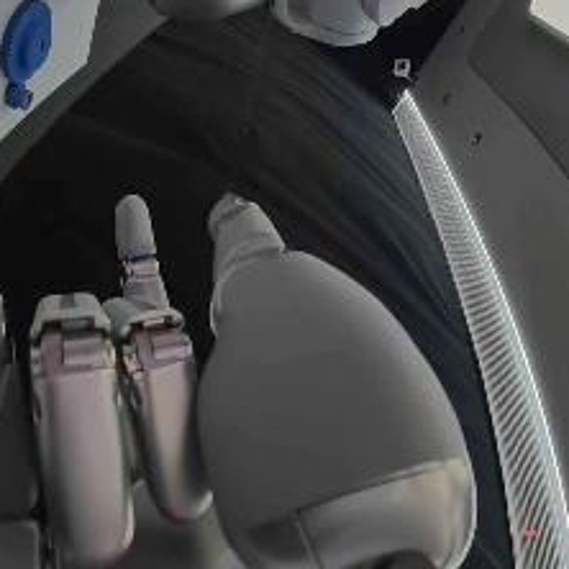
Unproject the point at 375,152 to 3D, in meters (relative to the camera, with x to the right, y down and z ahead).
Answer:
(0.602, -0.674, 2.157)

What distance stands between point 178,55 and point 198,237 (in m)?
0.808

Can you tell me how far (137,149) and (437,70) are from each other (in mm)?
2861

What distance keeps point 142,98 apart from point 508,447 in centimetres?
173.7

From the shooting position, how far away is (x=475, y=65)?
2.275 meters

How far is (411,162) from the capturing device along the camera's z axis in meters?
2.634

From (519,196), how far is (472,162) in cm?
47.5

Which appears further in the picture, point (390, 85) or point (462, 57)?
point (390, 85)

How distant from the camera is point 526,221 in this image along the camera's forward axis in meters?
1.593

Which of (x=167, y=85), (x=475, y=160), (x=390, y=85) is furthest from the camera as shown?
(x=390, y=85)

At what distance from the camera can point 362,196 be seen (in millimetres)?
1652

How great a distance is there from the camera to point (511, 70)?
1.923 m

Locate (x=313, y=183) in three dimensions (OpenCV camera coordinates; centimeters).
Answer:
(12.6, -33.4, 141.3)

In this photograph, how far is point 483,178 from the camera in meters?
1.957

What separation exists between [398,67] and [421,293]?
8.061 ft

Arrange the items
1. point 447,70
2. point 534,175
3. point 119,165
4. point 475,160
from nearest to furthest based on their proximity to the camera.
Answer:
point 119,165, point 534,175, point 475,160, point 447,70

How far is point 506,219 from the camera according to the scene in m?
1.720

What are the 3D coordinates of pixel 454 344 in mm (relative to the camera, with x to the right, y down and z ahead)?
(790, 225, 1509)

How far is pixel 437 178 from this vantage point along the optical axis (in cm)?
228.7

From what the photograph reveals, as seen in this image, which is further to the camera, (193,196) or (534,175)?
(534,175)

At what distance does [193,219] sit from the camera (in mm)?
889

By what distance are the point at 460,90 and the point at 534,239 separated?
1.339 m

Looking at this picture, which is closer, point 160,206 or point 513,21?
point 160,206
